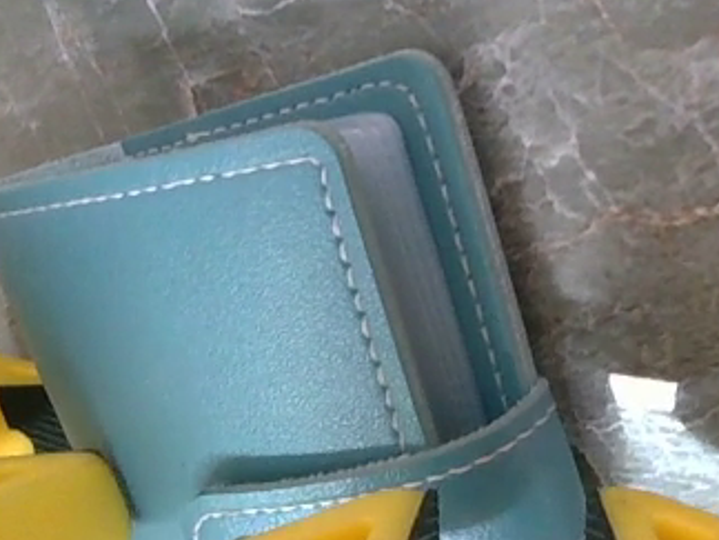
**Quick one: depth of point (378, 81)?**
Around 0.099 m.

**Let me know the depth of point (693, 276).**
Around 0.092 m.

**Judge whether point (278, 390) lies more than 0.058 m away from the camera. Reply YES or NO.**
YES.

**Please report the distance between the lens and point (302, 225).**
Around 0.096 m.

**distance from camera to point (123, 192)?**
Around 0.109 m.

